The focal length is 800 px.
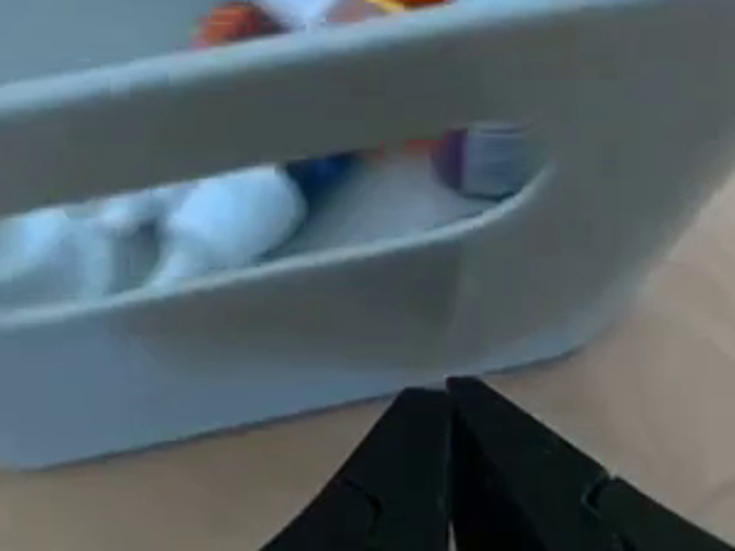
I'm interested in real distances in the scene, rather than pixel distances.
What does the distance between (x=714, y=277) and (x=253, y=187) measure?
0.082 metres

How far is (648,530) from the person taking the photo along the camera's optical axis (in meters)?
0.064

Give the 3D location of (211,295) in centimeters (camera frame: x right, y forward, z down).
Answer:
(-1.8, 9.4, 0.2)

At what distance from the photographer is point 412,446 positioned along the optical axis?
8.2 centimetres

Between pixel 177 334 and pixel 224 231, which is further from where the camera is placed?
pixel 224 231

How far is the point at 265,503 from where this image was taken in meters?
0.125

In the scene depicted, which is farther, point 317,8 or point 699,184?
point 317,8

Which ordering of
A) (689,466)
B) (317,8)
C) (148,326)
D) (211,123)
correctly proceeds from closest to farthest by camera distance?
(211,123), (148,326), (689,466), (317,8)

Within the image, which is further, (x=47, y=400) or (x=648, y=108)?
(x=47, y=400)

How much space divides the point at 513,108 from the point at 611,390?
6.9cm

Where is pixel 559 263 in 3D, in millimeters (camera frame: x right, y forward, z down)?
(26, 108, -2)

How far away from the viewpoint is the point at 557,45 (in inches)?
2.78

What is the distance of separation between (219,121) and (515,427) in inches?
1.82

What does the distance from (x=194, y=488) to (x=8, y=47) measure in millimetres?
114

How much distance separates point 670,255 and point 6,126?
0.115 meters

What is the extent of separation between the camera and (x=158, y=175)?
7.2cm

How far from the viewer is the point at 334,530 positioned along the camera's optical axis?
0.211 ft

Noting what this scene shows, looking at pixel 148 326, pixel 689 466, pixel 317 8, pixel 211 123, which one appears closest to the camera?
pixel 211 123

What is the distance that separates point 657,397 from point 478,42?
0.082 meters

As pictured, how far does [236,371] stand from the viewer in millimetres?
114

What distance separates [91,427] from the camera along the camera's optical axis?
12.0 cm

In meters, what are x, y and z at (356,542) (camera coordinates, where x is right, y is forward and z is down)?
(-0.001, 0.062, 0.021)

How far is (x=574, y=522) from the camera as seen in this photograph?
0.066m
